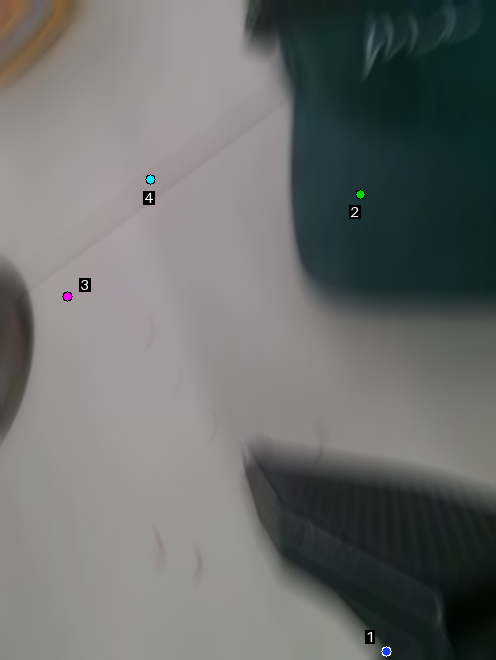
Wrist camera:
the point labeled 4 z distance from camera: 383 mm
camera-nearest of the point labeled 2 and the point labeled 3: The point labeled 2
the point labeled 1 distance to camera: 64 mm
